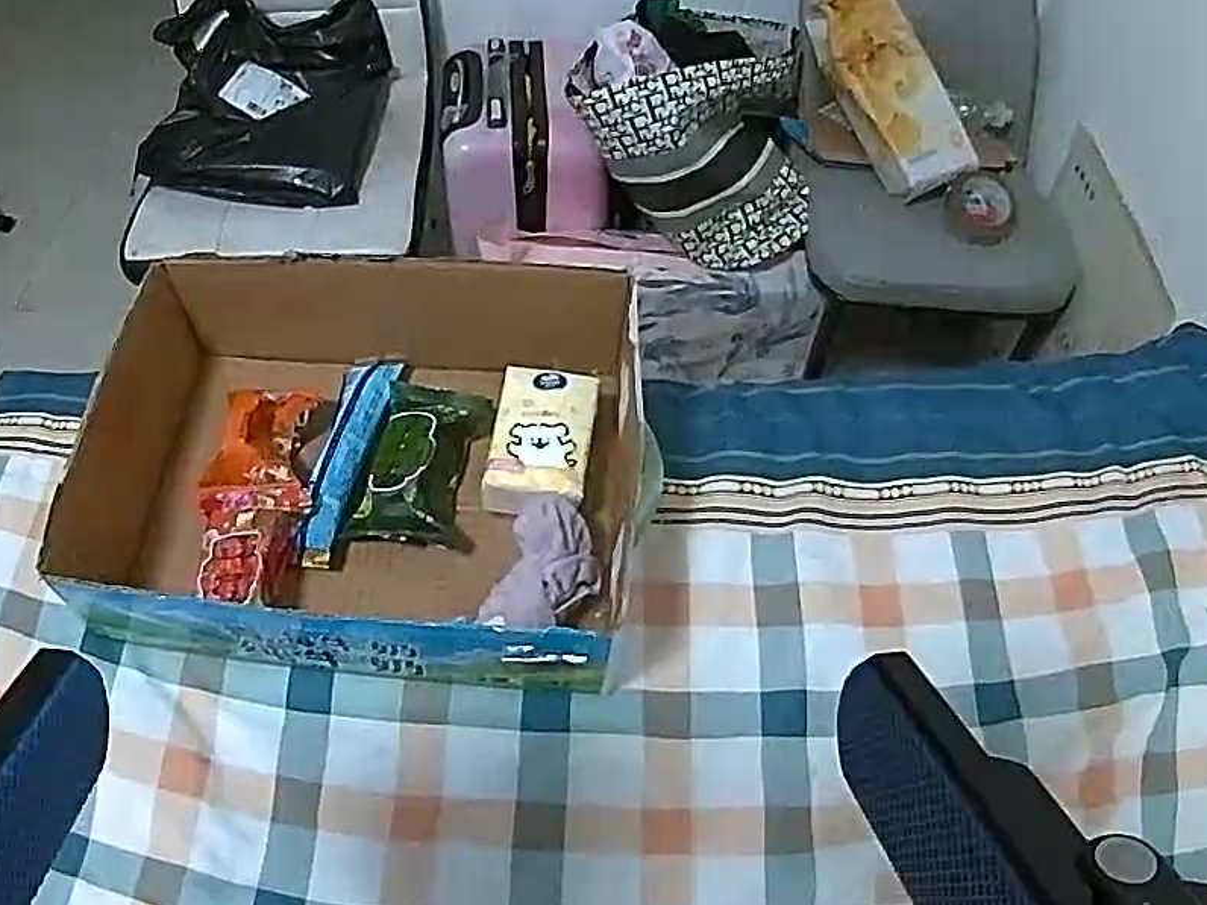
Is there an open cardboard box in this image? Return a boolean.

True

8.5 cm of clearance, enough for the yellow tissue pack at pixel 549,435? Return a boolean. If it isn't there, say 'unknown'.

True

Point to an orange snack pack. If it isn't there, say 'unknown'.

255,435

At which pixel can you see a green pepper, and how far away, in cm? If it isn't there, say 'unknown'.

unknown

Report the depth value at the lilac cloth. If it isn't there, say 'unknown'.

52.8 cm.

